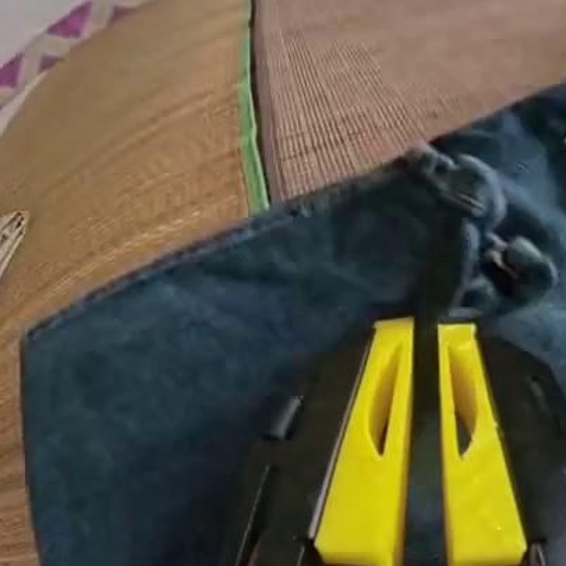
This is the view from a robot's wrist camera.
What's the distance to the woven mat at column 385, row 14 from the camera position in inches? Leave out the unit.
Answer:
27.4
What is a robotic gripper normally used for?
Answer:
A robotic gripper is normally used for grasping and holding objects.
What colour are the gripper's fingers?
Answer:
The gripper's fingers are yellow.
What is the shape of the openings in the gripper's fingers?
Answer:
Elongated ovals.
